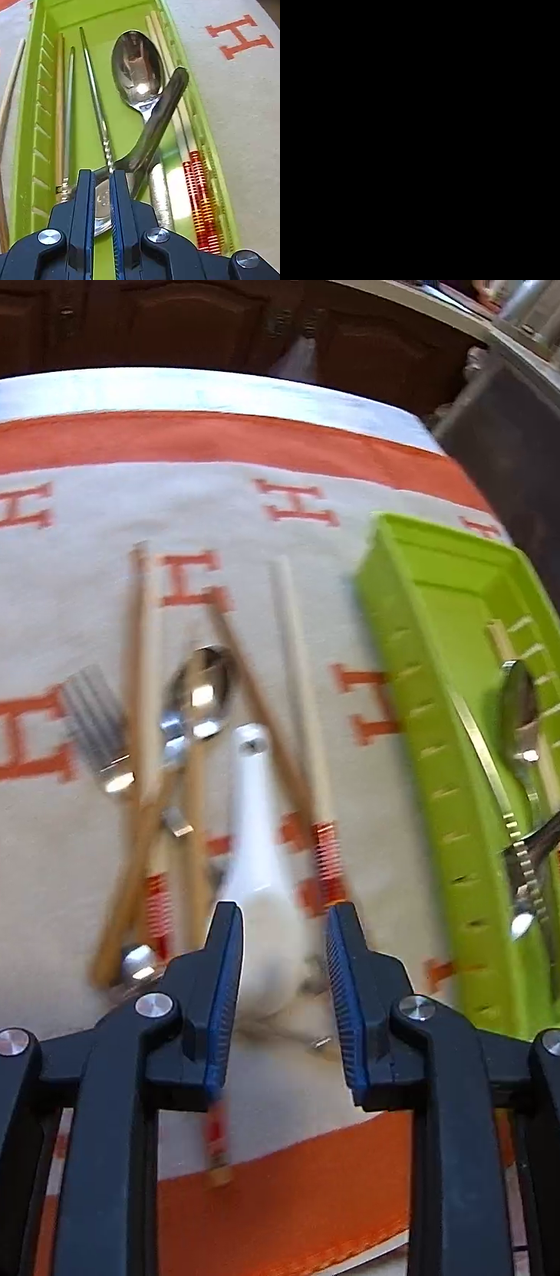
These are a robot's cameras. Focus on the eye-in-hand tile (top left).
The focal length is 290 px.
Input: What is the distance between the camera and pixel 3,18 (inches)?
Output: 13.1 in
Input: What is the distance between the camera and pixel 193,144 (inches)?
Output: 7.5 in
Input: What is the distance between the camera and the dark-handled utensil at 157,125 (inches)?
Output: 6.7 in
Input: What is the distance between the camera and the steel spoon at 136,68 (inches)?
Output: 8.3 in
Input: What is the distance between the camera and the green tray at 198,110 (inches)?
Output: 6.2 in
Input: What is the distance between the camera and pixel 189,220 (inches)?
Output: 6.8 in
